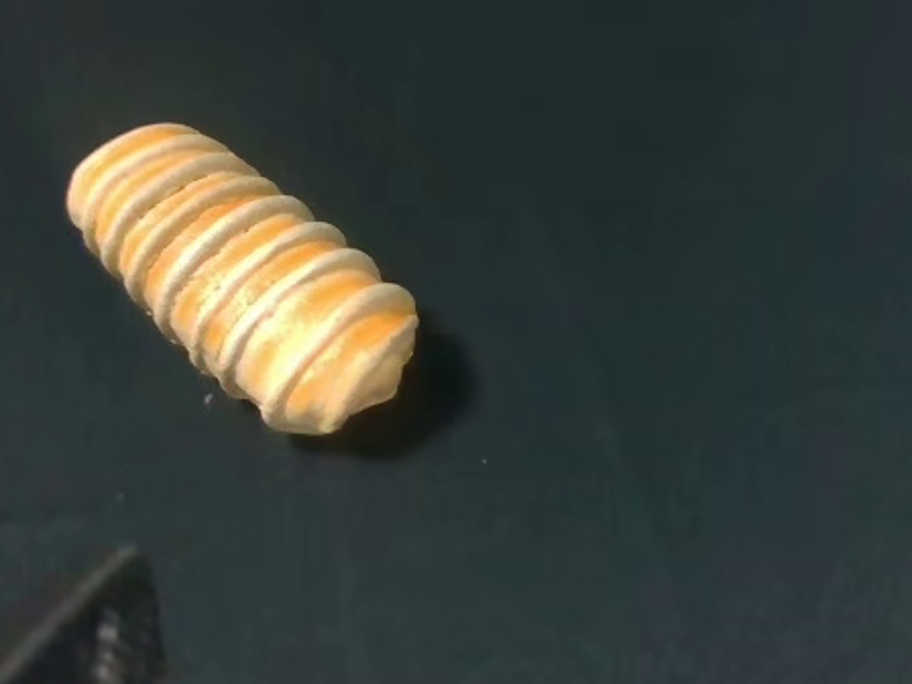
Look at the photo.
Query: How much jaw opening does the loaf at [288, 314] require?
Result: 6.2 cm
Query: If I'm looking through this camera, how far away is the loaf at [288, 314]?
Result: 39.3 cm
